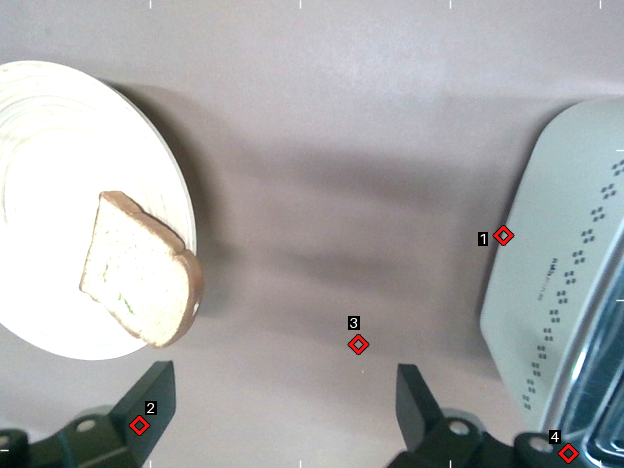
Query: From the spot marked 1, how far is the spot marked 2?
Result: about 324 millimetres
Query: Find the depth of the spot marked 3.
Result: about 427 millimetres
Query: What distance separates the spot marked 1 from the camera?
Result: about 342 millimetres
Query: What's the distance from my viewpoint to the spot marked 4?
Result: about 94 millimetres
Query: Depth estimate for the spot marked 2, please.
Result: about 119 millimetres
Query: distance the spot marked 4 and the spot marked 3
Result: about 340 millimetres
